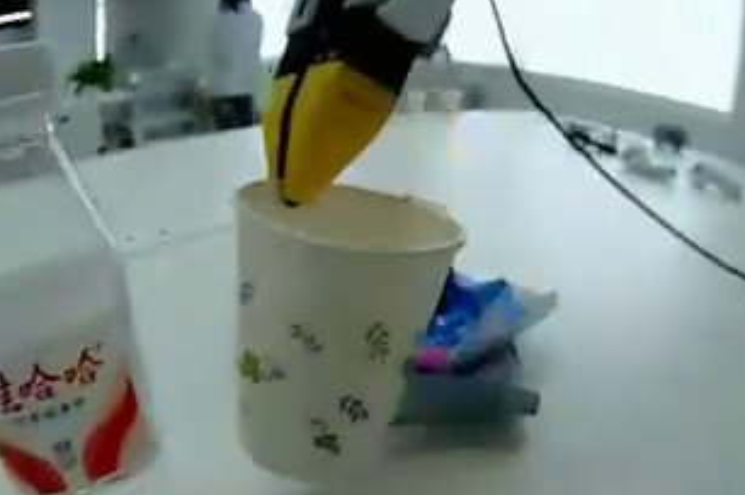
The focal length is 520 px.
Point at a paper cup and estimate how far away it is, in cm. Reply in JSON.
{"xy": [343, 270], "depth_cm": 13.6}
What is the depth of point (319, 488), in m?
0.211
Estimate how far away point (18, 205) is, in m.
0.092
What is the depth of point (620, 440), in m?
0.242
